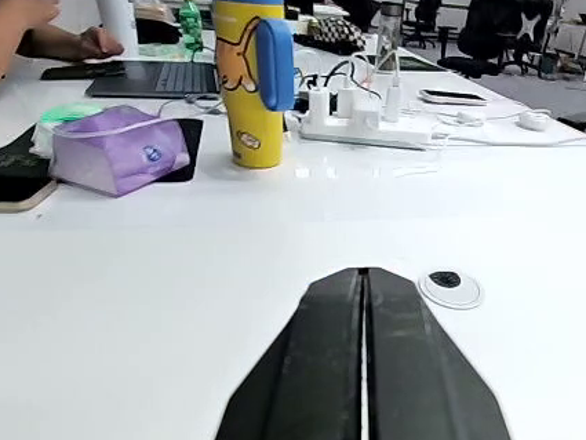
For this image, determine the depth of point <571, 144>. 28.8 in
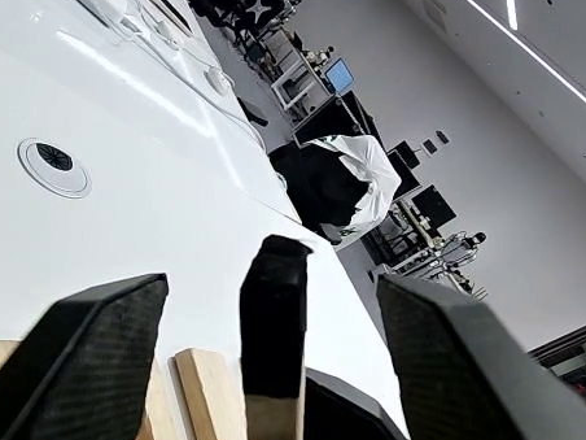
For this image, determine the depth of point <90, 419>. 2.4 in
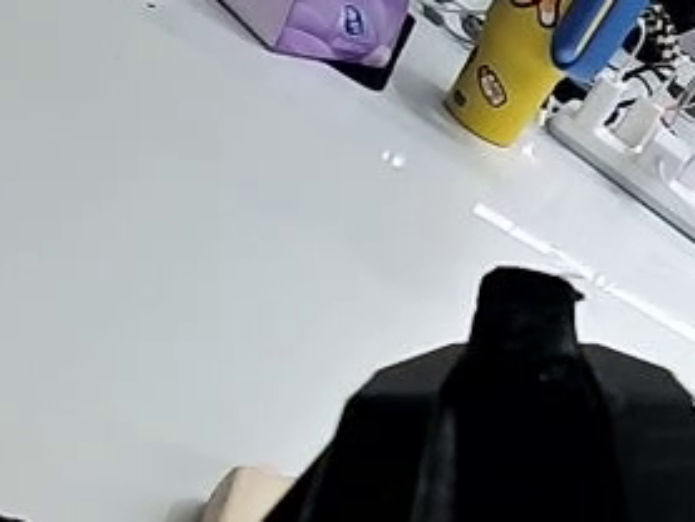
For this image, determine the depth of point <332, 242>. 14.9 in
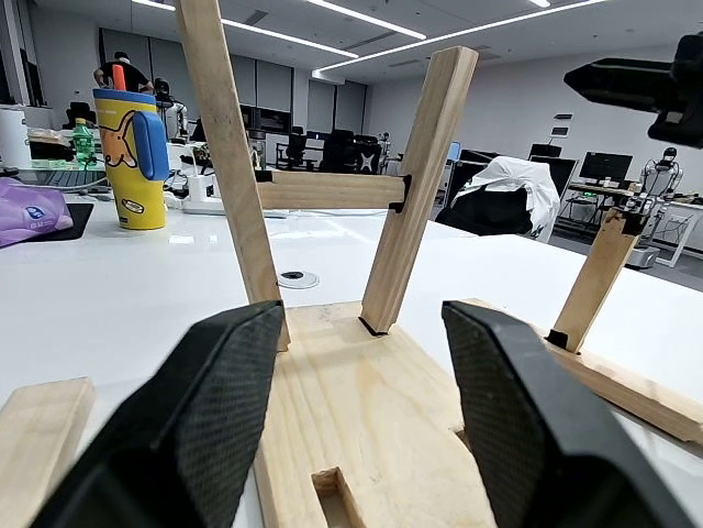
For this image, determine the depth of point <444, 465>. 6.6 in
